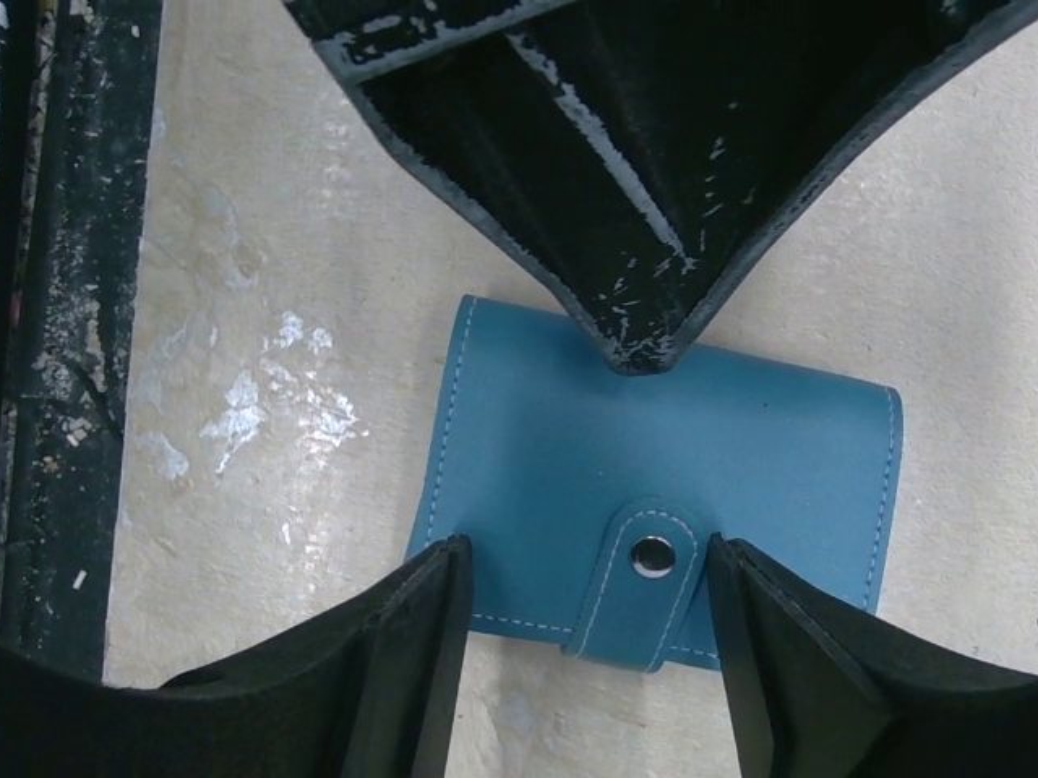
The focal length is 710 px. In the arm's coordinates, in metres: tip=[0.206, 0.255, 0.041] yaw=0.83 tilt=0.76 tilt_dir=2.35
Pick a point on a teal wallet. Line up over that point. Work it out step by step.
Teal wallet: at (596, 465)
Going straight down, the gripper lands at: (588, 562)
Offset right in the picture ≈ 0.002 m
Offset up in the picture ≈ 0.020 m
Picture right, in the arm's axes = (cos(yaw), sin(yaw)) = (cos(0.83), sin(0.83)) = (0.675, 0.738)
Picture up, in the arm's axes = (-sin(yaw), cos(yaw)) = (-0.738, 0.675)
Move = offset right × picture right + offset up × picture up = 0.002 × (0.675, 0.738) + 0.020 × (-0.738, 0.675) = (-0.013, 0.015) m
Target = tip + move = (0.206, 0.255) + (-0.013, 0.015) = (0.193, 0.270) m
Distance to move = √((-0.013)² + 0.015²) = 0.01985 m
Already lined up (within 0.02 m)? 0.01985 < 0.02, so yes
